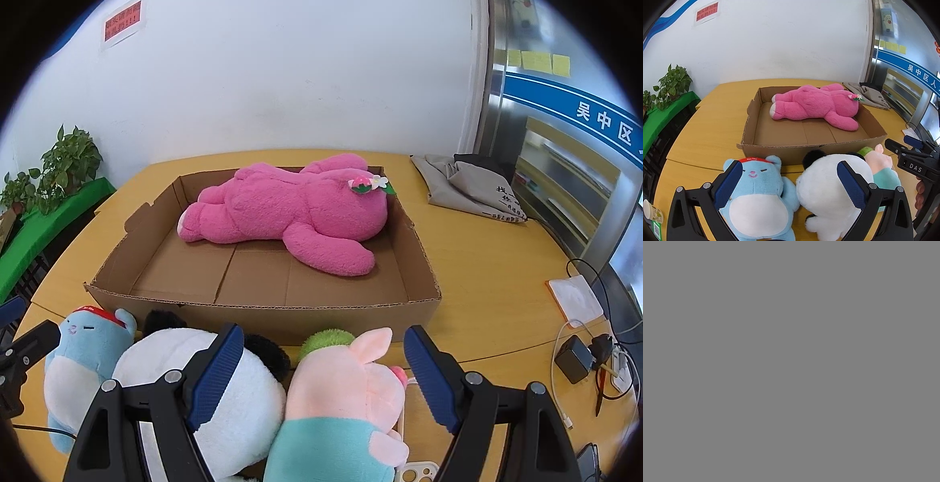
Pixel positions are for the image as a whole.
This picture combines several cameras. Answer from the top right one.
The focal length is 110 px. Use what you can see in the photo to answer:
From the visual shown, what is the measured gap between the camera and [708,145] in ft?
1.077

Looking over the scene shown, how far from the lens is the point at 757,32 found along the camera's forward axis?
0.602m

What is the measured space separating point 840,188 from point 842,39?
3.423 feet

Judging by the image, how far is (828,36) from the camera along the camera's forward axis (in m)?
0.654

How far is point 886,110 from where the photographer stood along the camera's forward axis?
0.594 m

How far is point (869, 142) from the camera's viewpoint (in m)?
0.275

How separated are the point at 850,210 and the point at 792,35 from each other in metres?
0.981

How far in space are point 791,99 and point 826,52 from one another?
0.653 m

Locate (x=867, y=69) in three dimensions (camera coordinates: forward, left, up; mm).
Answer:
(827, -765, 583)

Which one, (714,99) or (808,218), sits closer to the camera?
(808,218)

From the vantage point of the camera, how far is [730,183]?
7.8 cm

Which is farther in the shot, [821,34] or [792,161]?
[821,34]

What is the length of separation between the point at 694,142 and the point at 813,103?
1.588 feet

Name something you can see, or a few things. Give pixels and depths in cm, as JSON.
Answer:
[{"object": "yellow table", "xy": [704, 129], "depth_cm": 38.6}]

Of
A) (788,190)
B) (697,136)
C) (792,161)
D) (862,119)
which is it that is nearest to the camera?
(788,190)

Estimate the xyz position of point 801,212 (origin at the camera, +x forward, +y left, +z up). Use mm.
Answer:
(203, -25, -190)

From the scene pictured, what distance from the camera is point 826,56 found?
0.773 metres

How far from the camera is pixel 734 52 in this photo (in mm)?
687
